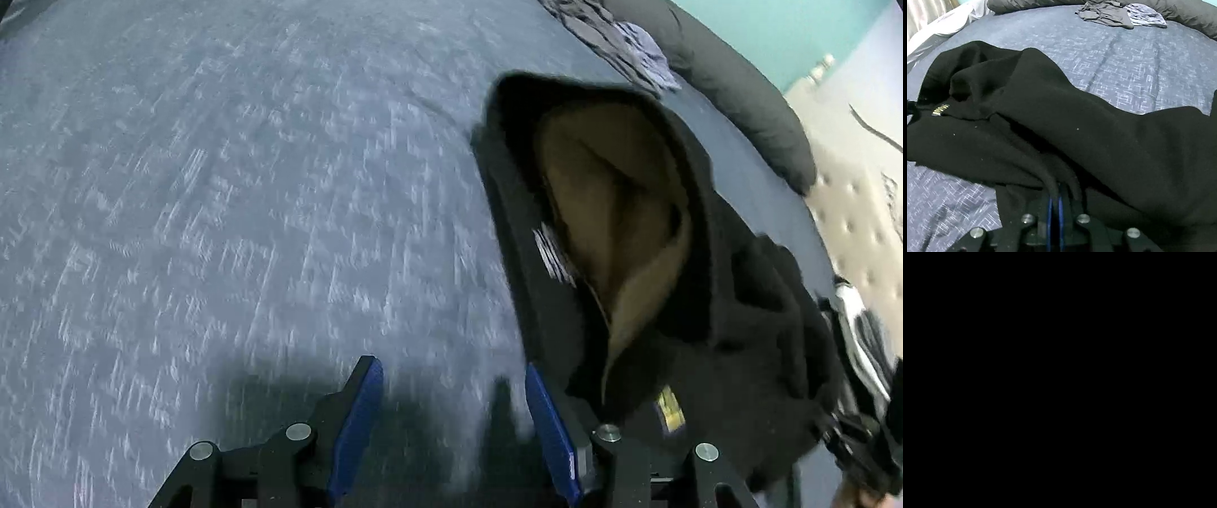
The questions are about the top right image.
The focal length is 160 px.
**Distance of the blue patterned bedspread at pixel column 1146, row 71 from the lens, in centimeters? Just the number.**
25.8

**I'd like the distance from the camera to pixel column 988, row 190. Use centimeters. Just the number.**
17.1

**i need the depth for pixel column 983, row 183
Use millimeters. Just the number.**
177

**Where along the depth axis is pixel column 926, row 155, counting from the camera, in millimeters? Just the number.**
183

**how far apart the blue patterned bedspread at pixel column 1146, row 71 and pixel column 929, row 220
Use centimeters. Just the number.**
43.4

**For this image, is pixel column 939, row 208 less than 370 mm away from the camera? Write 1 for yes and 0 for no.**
1

